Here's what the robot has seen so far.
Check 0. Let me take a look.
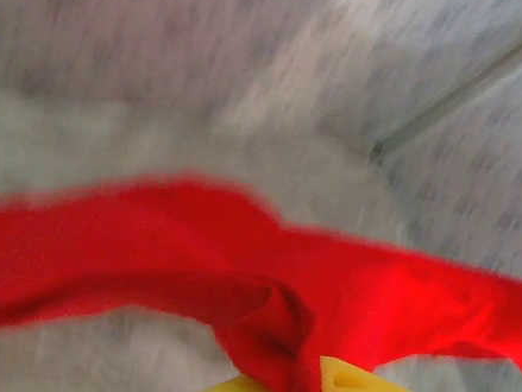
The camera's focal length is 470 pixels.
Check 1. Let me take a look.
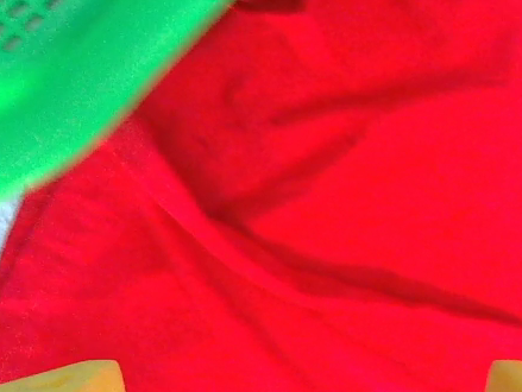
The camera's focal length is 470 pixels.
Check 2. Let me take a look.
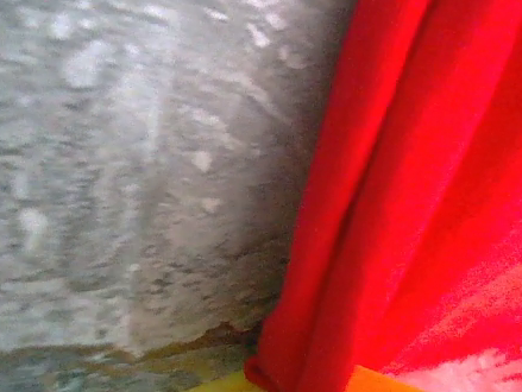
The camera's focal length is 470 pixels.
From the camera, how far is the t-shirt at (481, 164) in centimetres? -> around 8.9 cm
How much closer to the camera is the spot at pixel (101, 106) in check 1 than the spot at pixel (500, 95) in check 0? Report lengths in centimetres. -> 67.1 cm
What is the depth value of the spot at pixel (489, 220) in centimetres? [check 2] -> around 9.3 cm
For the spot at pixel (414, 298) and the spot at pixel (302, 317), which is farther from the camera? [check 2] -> the spot at pixel (414, 298)
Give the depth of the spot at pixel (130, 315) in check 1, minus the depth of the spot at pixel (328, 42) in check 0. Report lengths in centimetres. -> -40.8 cm
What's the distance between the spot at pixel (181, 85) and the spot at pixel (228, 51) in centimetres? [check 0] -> around 8.1 cm
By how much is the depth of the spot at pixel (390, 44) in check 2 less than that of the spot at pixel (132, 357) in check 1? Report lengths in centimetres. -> 15.5 cm
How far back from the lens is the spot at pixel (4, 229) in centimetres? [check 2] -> around 5.2 cm
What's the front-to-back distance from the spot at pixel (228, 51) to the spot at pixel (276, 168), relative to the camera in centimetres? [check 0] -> around 15.8 cm
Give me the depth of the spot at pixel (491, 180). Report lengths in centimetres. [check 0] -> around 79.8 cm
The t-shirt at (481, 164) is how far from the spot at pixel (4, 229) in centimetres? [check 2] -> around 8.1 cm
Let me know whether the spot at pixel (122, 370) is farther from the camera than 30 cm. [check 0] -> yep
